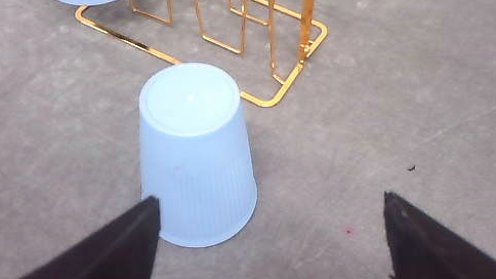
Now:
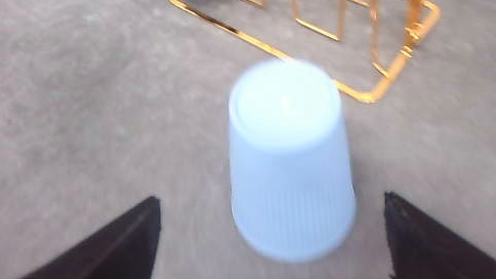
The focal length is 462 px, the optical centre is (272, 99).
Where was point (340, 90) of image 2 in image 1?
[243, 98]
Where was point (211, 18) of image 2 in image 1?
[119, 35]
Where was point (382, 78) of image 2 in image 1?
[280, 86]
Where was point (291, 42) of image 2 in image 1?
[197, 56]
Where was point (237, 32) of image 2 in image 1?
[146, 47]
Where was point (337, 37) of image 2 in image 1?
[240, 52]
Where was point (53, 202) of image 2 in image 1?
out of view
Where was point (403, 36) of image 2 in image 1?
[297, 51]
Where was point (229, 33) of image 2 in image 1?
[137, 48]
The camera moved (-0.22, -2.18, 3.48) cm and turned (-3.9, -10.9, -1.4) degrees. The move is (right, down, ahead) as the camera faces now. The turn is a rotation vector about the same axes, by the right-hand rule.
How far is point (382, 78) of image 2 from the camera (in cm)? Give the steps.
In image 1: (280, 86)
Lens distortion: small
Corrected for the turn = (280, 86) rotated by (3.9, 10.9, 1.4) degrees = (370, 55)
Shift in y = 55 - 78 = -23 px
Pixels from centre = 55 - 99 = -44 px
Depth = (focal length × move down - pixels from centre × move ahead) / shift = (462 × (-2.18) - (-44) × 3.48) / (-23) = (-1007.16 - (-153.12)) / (-23) = -854.04 / (-23) = 37.1 cm
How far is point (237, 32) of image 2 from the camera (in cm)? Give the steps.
In image 1: (146, 47)
Lens distortion: small
Corrected for the turn = (146, 47) rotated by (3.9, 10.9, 1.4) degrees = (238, 15)
Shift in y = 15 - 32 = -17 px
Pixels from centre = 15 - 99 = -84 px
Depth = (focal length × move down - pixels from centre × move ahead) / shift = (462 × (-2.18) - (-84) × 3.48) / (-17) = (-1007.16 - (-292.32)) / (-17) = -714.84 / (-17) = 42.0 cm
